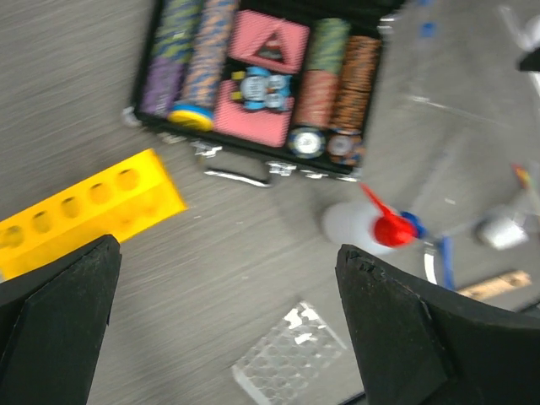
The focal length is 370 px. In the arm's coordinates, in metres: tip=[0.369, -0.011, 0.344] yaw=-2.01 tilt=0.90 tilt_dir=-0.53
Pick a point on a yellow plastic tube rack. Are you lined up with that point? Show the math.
Yellow plastic tube rack: at (123, 198)
Going straight down, the gripper lands at: (202, 224)
Error right in the picture ≈ -0.084 m
Error up in the picture ≈ 0.029 m
Picture right, in the arm's axes = (cos(yaw), sin(yaw)) = (cos(-2.01), sin(-2.01)) = (-0.425, -0.905)
Picture up, in the arm's axes = (-sin(yaw), cos(yaw)) = (0.905, -0.425)
Move = error right · picture right + error up · picture up = -0.084 · (-0.425, -0.905) + 0.029 · (0.905, -0.425) = (0.062, 0.064) m
Goal = tip + move = (0.369, -0.011) + (0.062, 0.064) = (0.431, 0.053) m
Length of the move = √(0.062² + 0.064²) = 0.089 m
Lined up (within 0.02 m)? 0.089 ≥ 0.02, so no
